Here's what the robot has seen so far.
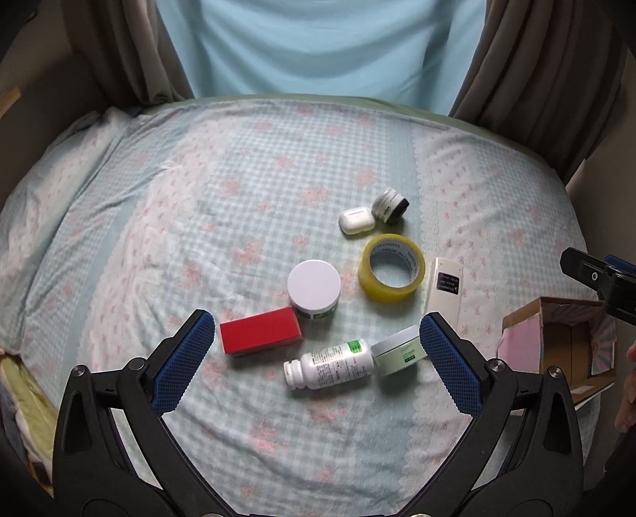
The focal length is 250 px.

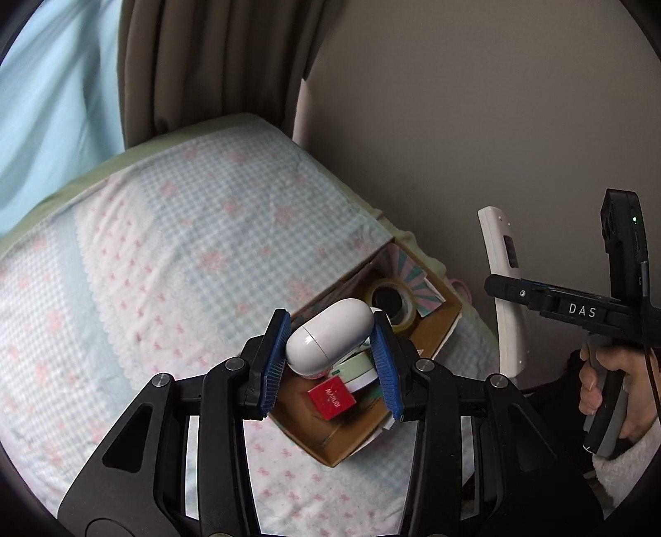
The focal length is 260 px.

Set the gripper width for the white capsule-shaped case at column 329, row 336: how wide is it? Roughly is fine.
2 cm.
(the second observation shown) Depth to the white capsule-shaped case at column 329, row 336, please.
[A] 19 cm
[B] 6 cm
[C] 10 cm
[C]
